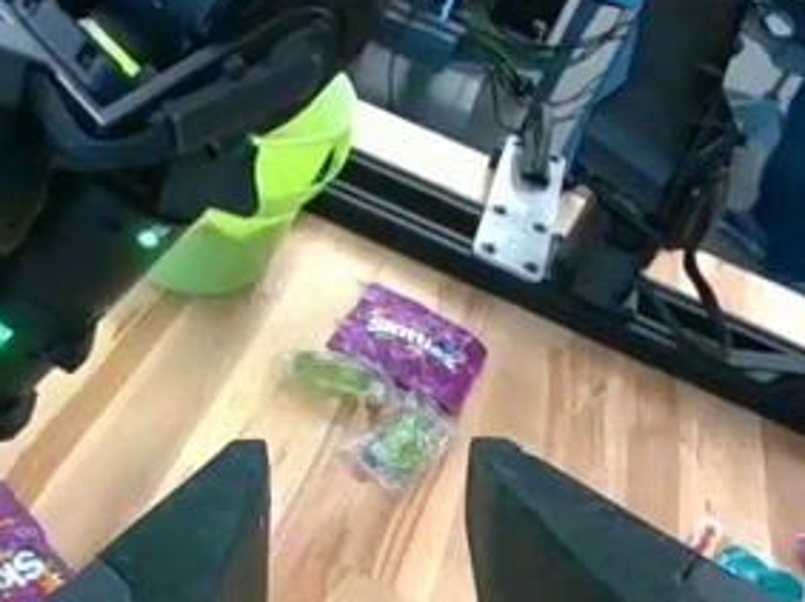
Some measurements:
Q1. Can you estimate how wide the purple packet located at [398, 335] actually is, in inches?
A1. About 3.2 in

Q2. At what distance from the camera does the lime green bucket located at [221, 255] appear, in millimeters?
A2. About 513 mm

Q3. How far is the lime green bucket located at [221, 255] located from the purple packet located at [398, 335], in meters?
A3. About 0.117 m

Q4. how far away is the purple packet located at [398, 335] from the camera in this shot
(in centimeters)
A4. About 54.8 cm

